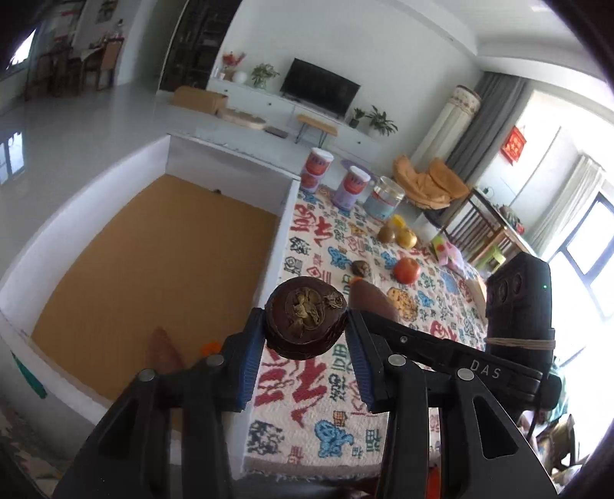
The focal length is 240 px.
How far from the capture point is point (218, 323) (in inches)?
11.66

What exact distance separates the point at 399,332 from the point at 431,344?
0.026 metres

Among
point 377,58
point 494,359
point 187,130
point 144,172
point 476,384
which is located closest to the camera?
point 476,384

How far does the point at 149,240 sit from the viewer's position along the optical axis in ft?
1.076

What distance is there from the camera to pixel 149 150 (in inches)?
13.50

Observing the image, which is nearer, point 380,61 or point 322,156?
point 322,156

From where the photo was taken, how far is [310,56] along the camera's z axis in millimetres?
2112

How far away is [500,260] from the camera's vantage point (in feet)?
5.864

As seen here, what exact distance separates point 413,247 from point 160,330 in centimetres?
72.2

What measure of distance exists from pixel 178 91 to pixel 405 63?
2758mm

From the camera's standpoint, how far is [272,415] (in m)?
0.245

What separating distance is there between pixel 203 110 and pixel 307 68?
1.327 m

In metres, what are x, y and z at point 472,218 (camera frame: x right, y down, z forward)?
(1.806, -0.385, 2.071)

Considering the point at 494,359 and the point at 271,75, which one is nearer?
the point at 494,359

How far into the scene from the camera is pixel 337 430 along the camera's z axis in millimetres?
256

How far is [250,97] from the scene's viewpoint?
2.373 metres

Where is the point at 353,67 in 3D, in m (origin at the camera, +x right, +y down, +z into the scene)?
(0.587, -2.243, 2.159)

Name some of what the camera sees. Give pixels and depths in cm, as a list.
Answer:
- mangosteen (306,321): 10.9 cm
- white-walled box (286,215): 36.5 cm
